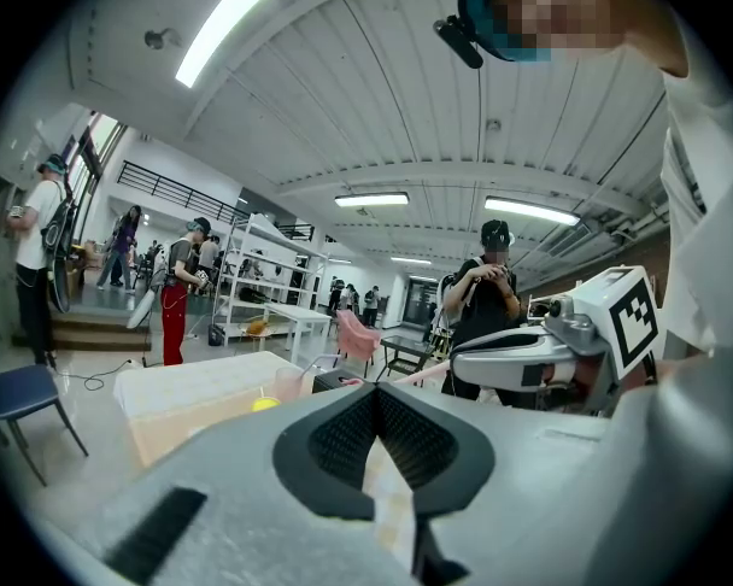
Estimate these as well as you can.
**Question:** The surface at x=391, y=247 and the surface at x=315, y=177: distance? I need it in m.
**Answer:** approx 2.64 metres

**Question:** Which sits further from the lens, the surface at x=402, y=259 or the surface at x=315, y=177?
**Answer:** I think the surface at x=402, y=259.

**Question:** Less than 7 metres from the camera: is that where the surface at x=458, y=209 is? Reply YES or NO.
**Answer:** YES.

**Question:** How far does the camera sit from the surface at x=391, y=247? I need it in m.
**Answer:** 4.68 metres, roughly.

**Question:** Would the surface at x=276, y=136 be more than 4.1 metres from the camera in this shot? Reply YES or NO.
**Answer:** NO.

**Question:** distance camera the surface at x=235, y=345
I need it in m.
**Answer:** 2.32 metres or so.

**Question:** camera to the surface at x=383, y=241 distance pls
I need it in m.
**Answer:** Maybe 4.54 metres.

